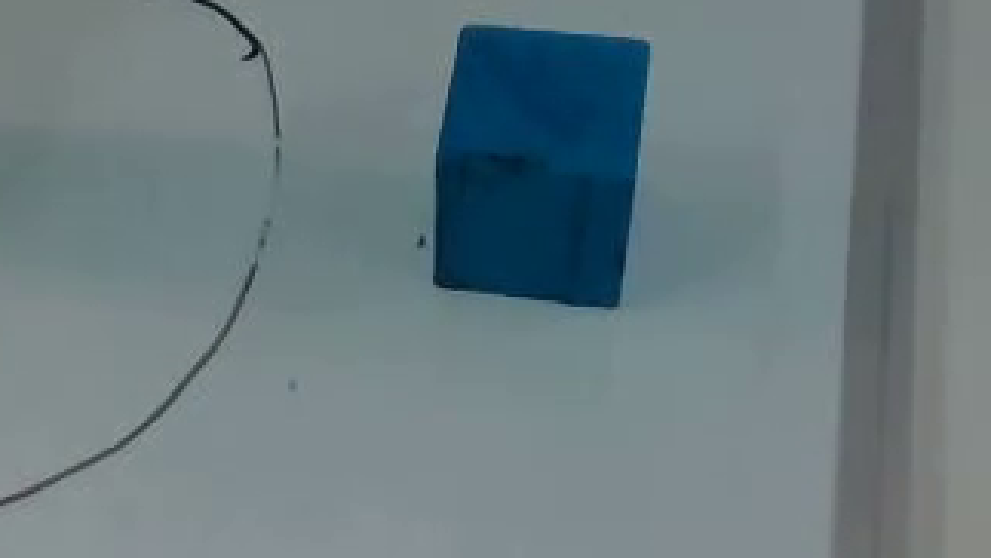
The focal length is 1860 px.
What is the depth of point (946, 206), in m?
0.499
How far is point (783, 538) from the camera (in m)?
0.430
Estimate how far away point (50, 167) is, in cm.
52.1
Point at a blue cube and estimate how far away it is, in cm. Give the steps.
Location: (541, 164)
Edges: (524, 297), (550, 32)
Apparent size = √((550 − 524)² + (297 − 32)²) = 266 px
Actual size ≈ 6.7 cm
Depth = focal length × actual size ÷ apparent size = 1860 × 6.7 ÷ 266 = 46.8 cm
